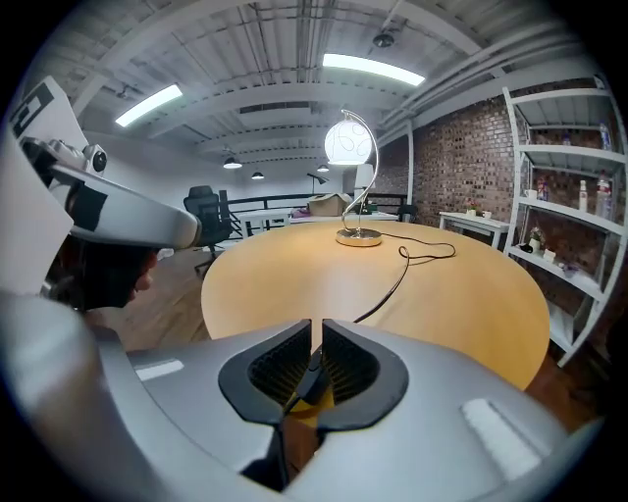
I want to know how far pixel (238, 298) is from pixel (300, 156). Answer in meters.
approx. 5.386 meters
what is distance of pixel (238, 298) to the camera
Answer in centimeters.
approx. 21.2 centimeters
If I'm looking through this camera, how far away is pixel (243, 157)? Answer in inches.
approx. 173.7 inches
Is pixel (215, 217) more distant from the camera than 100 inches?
nope
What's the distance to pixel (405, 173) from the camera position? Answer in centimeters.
approx. 279.4 centimeters
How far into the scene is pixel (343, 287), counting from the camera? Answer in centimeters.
approx. 23.8 centimeters
